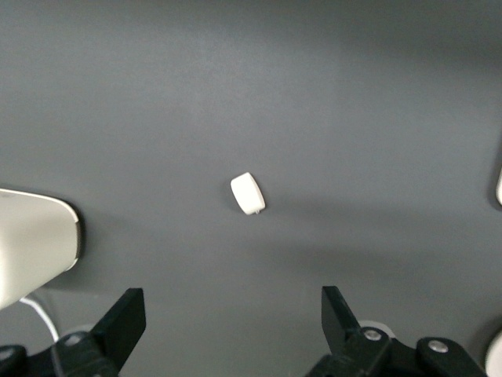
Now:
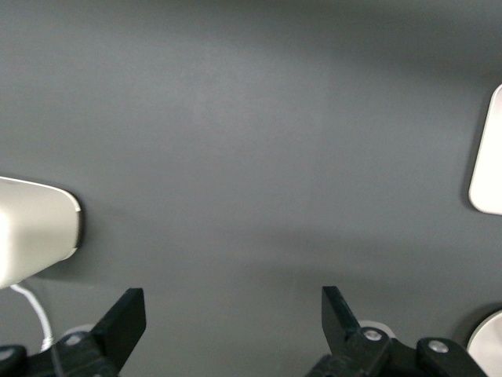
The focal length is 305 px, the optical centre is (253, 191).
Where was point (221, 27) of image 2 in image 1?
[216, 16]
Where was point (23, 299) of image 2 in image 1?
[32, 311]
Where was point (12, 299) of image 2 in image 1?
[20, 309]
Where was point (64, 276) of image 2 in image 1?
[69, 286]
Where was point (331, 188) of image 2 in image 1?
[342, 191]
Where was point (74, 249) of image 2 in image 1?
[76, 259]
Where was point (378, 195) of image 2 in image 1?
[394, 196]
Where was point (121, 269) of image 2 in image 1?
[125, 278]
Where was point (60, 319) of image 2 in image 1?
[68, 327]
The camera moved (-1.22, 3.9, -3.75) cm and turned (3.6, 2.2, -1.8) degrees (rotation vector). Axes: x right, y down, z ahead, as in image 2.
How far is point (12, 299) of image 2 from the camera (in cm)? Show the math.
Match in image 1: (20, 309)
Lens distortion: small
Without the rotation = (20, 309) rotated by (-3.6, -2.2, 1.8) degrees = (-10, 328)
Parallax in y = 328 - 299 = 29 px
Pixels from centre = 328 - 191 = 137 px
Depth = (focal length * move down - pixels from centre * move ahead) / parallax = (305 * 3.9 - 137 * (-3.75)) / 29 = (1189.5 - (-513.75)) / 29 = 1703.25 / 29 = 58.7 cm
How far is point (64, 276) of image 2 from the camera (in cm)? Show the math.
Match in image 1: (69, 286)
Lens distortion: small
Without the rotation = (69, 286) rotated by (-3.6, -2.2, 1.8) degrees = (45, 304)
Parallax in y = 304 - 276 = 28 px
Pixels from centre = 304 - 191 = 113 px
Depth = (focal length * move down - pixels from centre * move ahead) / parallax = (305 * 3.9 - 113 * (-3.75)) / 28 = (1189.5 - (-423.75)) / 28 = 1613.25 / 28 = 57.6 cm
